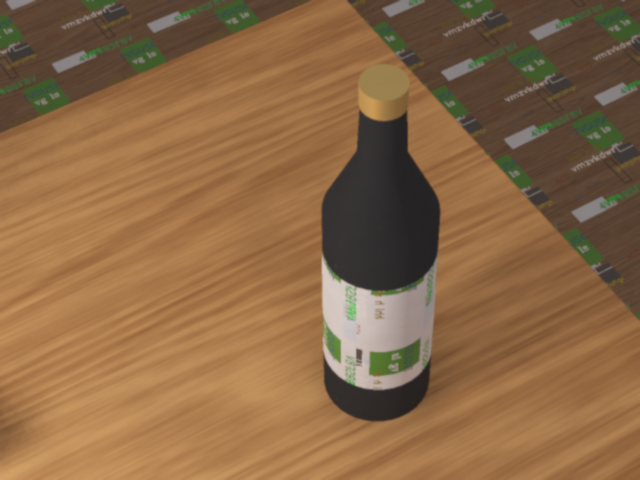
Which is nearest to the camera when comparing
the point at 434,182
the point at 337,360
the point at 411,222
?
the point at 411,222

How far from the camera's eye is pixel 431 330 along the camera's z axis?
1.20 metres

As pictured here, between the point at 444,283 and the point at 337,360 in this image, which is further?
the point at 444,283

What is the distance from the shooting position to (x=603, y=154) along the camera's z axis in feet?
8.42

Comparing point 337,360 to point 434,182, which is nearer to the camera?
point 337,360

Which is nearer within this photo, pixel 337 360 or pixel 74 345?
pixel 337 360

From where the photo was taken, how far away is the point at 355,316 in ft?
3.76

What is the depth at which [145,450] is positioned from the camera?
4.007 feet

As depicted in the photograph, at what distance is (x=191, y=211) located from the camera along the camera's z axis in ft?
4.46

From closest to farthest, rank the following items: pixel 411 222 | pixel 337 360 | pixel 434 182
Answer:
pixel 411 222 < pixel 337 360 < pixel 434 182

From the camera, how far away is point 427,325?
1178mm

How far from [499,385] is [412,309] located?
14.1 centimetres

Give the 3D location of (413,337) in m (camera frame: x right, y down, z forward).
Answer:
(0.062, 0.065, 1.170)

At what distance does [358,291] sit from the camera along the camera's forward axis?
1124 mm

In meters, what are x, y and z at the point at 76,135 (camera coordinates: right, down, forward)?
(-0.197, -0.084, 1.413)

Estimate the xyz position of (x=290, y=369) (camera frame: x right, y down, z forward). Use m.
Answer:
(-0.021, 0.094, 1.264)

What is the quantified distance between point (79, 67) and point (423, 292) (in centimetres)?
164.0

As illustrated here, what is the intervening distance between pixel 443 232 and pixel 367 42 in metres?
0.22

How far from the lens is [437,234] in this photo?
111.6 centimetres

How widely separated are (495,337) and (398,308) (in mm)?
166

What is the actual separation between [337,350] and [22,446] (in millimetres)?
233

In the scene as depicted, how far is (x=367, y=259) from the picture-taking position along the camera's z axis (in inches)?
43.13

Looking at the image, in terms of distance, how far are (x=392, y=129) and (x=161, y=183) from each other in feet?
1.25
